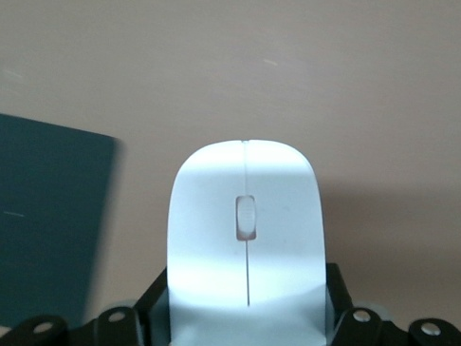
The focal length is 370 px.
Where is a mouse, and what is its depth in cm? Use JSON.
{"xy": [246, 240], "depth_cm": 13.3}
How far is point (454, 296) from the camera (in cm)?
34.4
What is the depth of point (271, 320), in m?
0.13
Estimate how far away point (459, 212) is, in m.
0.34
